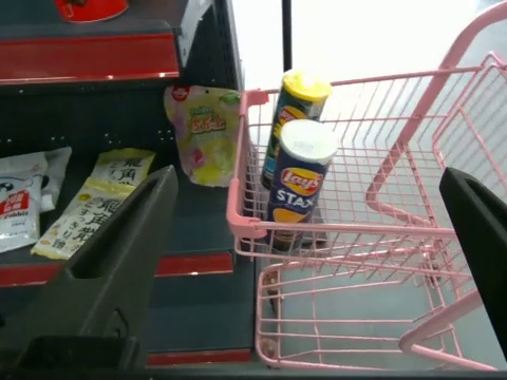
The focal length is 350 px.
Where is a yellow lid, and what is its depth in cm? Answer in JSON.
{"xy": [304, 84], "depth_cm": 47.1}
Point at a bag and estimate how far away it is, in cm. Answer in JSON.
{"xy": [201, 107], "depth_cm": 67.4}
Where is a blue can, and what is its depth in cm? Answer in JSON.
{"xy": [308, 144], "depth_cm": 39.0}
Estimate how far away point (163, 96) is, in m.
0.721
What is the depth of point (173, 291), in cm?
99.9
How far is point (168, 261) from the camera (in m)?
0.645
